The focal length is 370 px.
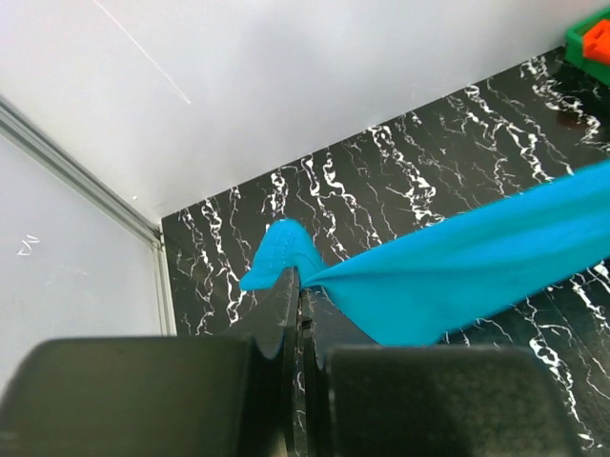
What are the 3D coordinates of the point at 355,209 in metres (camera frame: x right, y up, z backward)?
(0.094, 0.042, -0.705)

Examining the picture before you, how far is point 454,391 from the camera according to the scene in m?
0.031

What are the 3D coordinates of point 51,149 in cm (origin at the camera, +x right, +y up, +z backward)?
(-40.3, 13.2, -58.1)

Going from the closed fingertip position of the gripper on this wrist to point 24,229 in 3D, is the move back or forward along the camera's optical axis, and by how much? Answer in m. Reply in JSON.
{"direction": "forward", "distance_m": 0.330}

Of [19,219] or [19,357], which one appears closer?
[19,357]

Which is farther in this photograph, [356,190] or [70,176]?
[356,190]

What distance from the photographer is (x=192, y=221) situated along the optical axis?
0.791 meters

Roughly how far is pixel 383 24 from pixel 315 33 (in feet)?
0.393

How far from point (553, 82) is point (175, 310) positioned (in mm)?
868

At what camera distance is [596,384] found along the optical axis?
1.590ft

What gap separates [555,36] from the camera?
0.757 m

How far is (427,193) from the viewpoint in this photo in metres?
0.685

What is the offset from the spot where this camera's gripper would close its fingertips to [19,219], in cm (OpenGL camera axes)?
(-37.3, 3.6, -33.1)

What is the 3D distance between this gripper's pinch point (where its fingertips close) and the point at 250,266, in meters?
0.560

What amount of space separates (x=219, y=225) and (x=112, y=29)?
1.267 ft

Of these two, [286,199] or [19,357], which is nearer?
[19,357]

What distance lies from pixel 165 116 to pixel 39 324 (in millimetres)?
361

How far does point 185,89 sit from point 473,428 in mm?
646

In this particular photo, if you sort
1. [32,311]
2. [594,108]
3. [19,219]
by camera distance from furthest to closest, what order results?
[594,108] > [19,219] > [32,311]

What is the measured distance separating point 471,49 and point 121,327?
80.7cm

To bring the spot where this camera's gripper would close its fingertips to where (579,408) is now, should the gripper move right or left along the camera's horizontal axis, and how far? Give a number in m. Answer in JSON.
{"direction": "right", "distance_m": 0.356}

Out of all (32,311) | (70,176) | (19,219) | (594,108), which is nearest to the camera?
(32,311)

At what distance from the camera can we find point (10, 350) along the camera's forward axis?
0.395m

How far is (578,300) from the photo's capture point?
21.15 inches

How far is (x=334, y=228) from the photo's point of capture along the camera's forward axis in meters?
0.698

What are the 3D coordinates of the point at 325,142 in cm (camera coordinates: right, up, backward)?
(4.0, 19.1, -79.0)

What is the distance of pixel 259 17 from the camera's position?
1.771 feet
